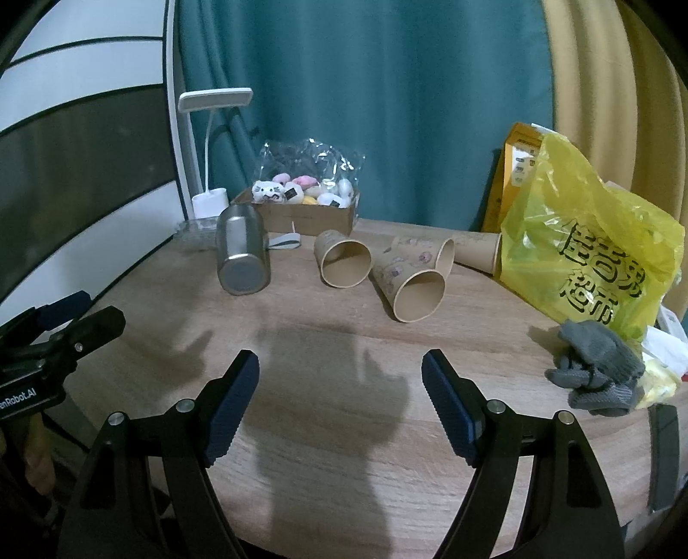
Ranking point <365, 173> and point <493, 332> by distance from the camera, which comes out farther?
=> point <365, 173>
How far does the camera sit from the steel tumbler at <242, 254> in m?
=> 0.322
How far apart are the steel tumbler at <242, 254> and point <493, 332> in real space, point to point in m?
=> 0.332
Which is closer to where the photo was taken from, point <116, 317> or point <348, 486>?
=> point <116, 317>
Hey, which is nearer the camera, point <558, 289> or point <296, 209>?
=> point <558, 289>
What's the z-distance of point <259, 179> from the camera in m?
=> 0.506
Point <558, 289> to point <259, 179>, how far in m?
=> 0.574
